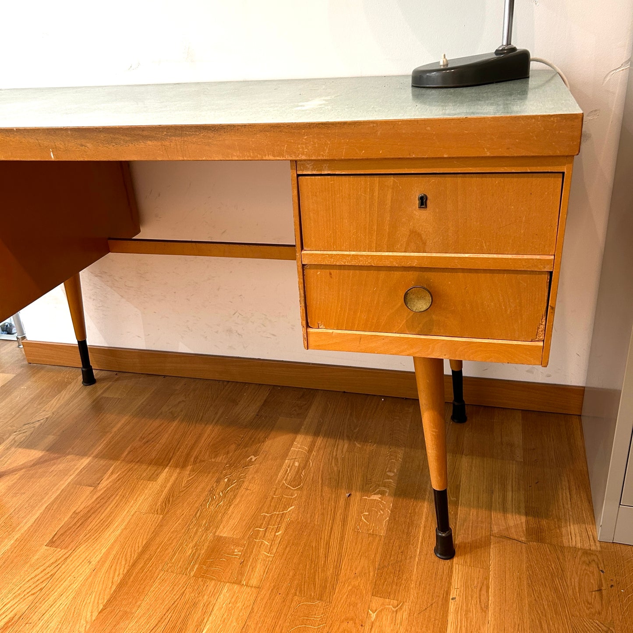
How long is the upper drawer at (441, 219) from one end to the other, in m? A rough figure will do. Digits only. 0.4
What does the tapered wooden desk leg at (436, 445) measure lengthwise, in m? A rough figure will do. Digits only. 0.4
Longest visible extent of the lower drawer at (444, 294), in m? A rough figure will do. Digits only. 0.4
what is distance of the lower drawer at (444, 294) to the camera
Measure in m. A rough figure will do. Digits only. 1.5
So how far away from us is the upper drawer at (441, 219) in this picture, in m? A rough figure will do. Digits only. 1.5
Estimate the real-world distance between the lower drawer at (444, 294) and the tapered wooden desk leg at (436, 445). Measure in m. A rough figure will do. Digits only. 0.3
